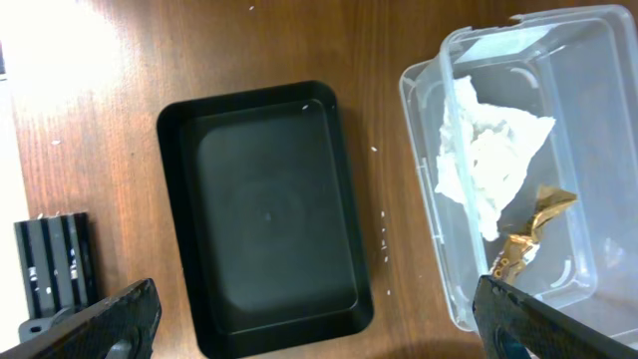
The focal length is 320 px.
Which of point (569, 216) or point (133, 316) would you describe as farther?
point (569, 216)

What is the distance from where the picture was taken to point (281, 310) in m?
0.377

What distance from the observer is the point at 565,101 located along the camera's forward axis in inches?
15.15

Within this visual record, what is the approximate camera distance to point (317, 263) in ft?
1.249

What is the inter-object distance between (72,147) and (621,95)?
574mm

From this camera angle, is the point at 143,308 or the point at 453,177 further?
the point at 453,177

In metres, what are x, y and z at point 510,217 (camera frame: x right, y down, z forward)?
(0.237, 0.046, 0.399)

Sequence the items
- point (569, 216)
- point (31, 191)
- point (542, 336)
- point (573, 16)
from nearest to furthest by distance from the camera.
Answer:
1. point (542, 336)
2. point (573, 16)
3. point (31, 191)
4. point (569, 216)

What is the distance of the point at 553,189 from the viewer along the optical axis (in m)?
0.391

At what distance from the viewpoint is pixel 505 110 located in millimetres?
380

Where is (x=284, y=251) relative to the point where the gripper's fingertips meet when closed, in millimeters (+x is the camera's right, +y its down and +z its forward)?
(-40, 49, 282)

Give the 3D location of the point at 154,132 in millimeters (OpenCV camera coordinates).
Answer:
(-187, -54, 363)

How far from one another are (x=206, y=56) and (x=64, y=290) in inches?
11.60

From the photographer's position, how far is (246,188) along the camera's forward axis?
0.374m

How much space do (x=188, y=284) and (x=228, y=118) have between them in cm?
18.9

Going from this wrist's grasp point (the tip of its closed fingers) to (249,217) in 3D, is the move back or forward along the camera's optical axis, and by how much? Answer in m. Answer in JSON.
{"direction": "forward", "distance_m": 0.279}

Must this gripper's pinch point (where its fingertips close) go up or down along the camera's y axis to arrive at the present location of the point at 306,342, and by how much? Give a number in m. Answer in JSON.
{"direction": "down", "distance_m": 0.147}

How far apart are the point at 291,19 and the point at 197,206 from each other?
0.244m

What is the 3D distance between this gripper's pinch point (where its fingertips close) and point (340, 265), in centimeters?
29.7

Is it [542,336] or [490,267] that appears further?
[490,267]

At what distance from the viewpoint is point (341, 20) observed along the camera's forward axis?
384mm

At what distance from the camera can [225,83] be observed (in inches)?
14.60

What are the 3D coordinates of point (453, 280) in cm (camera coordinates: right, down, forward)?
(16.0, 12.1, 38.8)

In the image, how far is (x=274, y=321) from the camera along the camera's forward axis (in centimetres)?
37.7

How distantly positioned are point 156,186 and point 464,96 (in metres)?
0.366

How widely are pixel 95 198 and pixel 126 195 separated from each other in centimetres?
3.3

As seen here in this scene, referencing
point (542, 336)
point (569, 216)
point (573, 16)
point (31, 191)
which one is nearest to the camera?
point (542, 336)
